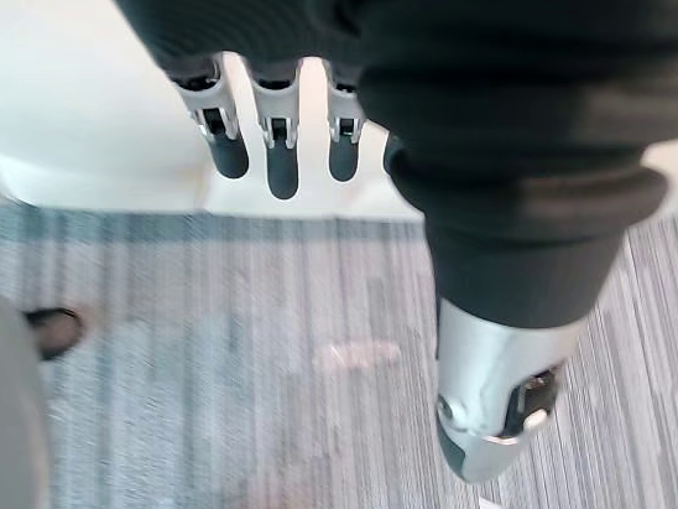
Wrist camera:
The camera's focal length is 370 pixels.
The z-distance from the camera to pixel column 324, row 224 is 728 millimetres.
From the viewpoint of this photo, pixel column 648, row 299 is 978 millimetres away.
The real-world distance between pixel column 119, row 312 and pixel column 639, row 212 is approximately 646 millimetres.
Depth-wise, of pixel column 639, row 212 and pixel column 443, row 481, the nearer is pixel column 639, row 212.
